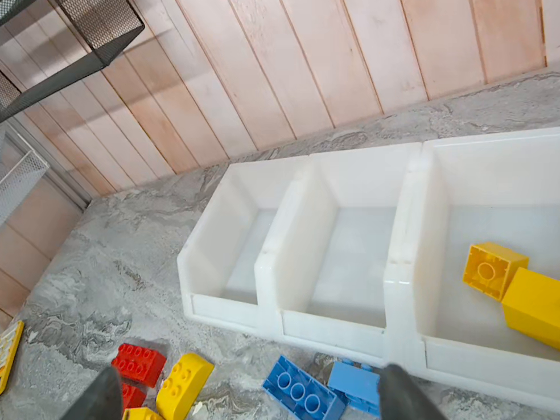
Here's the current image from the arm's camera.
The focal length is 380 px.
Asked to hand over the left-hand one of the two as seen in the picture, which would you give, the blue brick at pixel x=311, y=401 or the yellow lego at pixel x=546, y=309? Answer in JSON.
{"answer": "the blue brick"}
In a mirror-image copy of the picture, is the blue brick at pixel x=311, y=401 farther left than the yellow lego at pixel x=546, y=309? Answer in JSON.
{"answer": "no"}
